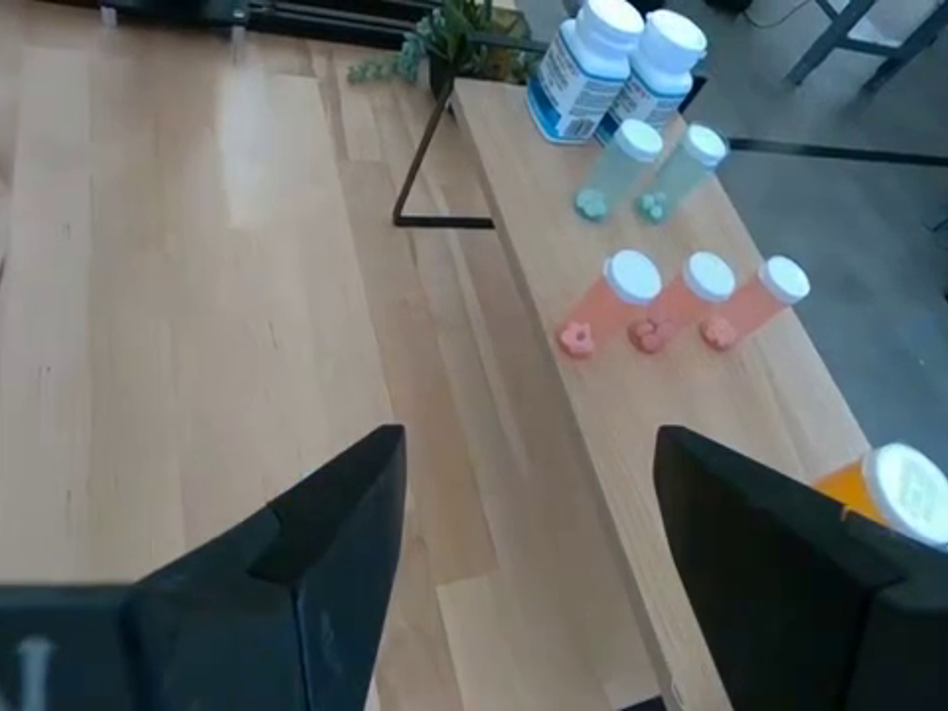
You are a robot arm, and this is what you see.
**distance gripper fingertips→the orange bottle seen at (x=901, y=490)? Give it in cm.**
24.6 centimetres

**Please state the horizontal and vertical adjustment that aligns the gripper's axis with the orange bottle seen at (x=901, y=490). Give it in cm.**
right by 17.9 centimetres; down by 9.8 centimetres

